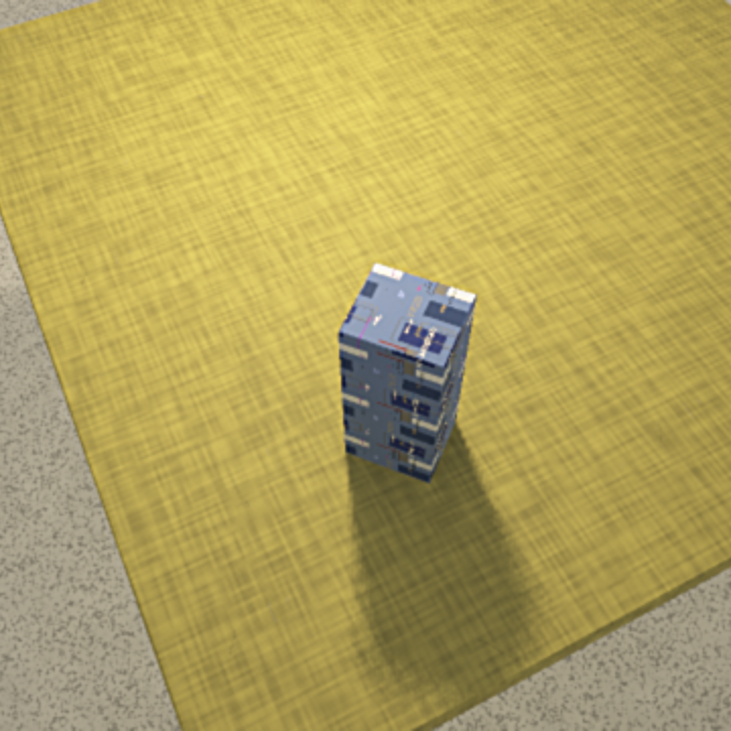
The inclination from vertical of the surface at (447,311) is 90°.
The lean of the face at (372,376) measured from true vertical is 0°.
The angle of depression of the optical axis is 57°.
